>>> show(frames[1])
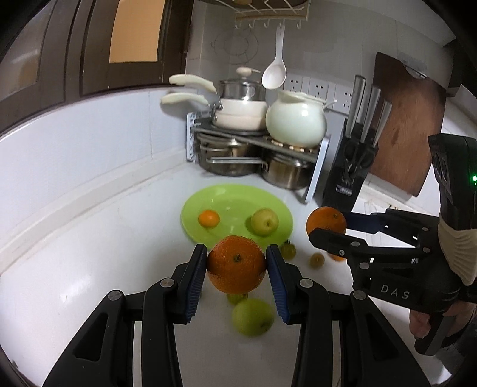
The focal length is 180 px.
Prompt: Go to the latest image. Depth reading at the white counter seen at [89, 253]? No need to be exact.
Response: 25 cm

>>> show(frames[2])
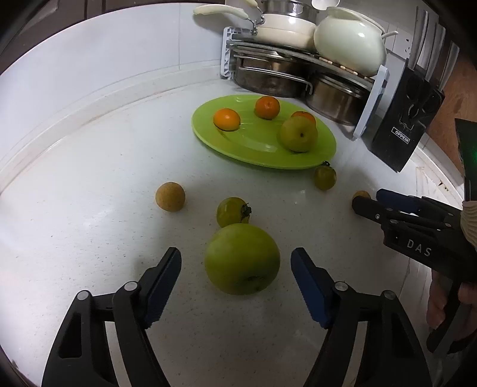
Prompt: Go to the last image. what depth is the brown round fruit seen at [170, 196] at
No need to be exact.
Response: 15 cm

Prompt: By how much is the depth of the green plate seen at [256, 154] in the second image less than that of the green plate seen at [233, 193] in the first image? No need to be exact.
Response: 23 cm

